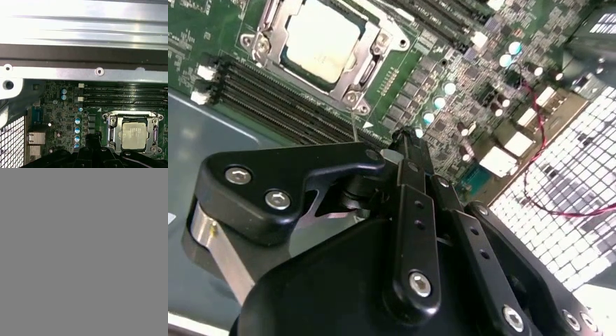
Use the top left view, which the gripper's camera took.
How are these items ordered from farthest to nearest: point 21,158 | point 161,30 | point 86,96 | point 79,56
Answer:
point 161,30, point 86,96, point 21,158, point 79,56

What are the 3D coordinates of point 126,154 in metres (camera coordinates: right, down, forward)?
(0.033, 0.055, 0.106)

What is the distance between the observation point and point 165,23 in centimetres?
24.4

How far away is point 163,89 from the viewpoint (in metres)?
0.229

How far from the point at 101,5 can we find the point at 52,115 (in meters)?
0.203

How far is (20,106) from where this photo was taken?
0.403 ft

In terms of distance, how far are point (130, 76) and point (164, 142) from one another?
0.714 feet

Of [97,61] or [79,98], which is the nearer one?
[97,61]

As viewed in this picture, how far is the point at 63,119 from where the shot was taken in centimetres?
22.7

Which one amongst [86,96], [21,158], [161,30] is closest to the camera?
[21,158]

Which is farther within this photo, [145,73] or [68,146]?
[68,146]

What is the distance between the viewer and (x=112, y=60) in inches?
3.01

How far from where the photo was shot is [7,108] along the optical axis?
8.9 centimetres

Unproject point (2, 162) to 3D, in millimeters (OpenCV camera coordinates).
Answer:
(-80, 77, 132)

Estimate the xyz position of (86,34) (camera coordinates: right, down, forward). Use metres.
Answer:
(0.005, -0.086, 0.241)

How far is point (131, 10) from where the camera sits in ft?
0.787

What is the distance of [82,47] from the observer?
0.076 meters

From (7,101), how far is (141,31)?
241 millimetres

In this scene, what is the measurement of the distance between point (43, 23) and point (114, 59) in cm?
20.2

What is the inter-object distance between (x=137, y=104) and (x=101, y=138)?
0.264ft

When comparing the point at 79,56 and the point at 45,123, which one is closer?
the point at 79,56

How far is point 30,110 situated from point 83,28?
16.0 centimetres

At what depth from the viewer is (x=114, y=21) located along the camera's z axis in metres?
0.240
